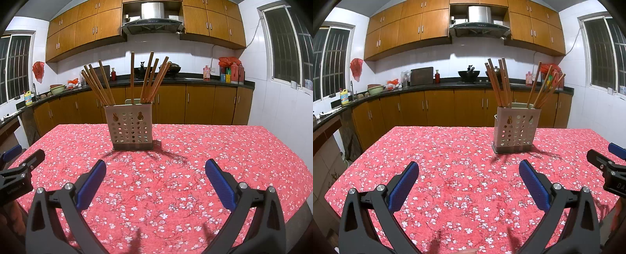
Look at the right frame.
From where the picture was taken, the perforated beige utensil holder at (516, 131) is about 13 inches away.
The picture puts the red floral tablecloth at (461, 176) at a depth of 11 inches.
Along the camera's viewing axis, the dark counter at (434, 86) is 57 inches out.
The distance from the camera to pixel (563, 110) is 60 inches.
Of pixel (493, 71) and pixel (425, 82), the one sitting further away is pixel (425, 82).
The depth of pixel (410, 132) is 19 inches.
